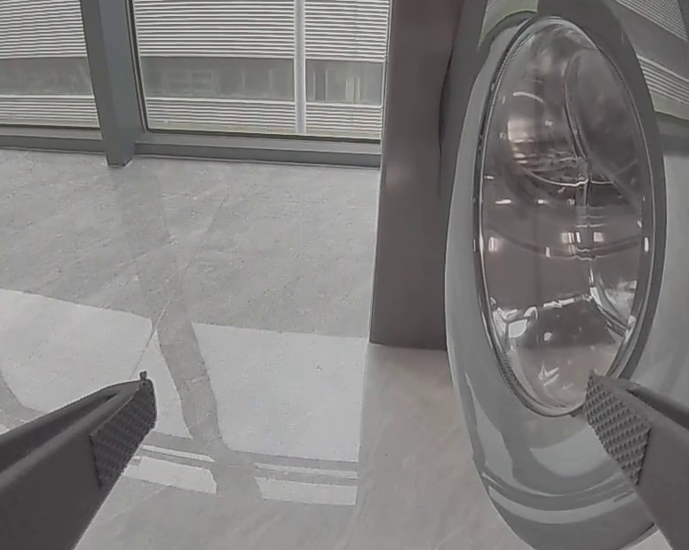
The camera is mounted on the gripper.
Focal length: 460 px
1. Calculate the distance from pixel (411, 103) to pixel (34, 37).
A. 2357 millimeters
B. 7154 millimeters
C. 4107 millimeters
D. 1353 millimeters
D.
2. Compared to pixel (411, 103), how much farther from the lens is pixel (346, 436)?
A. 59 millimeters
B. 181 millimeters
C. 103 millimeters
B.
3. Say how far pixel (346, 436) is from pixel (375, 444).
A. 44 millimeters
B. 24 millimeters
C. 7 millimeters
D. 13 millimeters
A.
4. What's the camera's distance to pixel (223, 307)?
A. 499 millimeters
B. 155 millimeters
C. 278 millimeters
D. 895 millimeters
D.
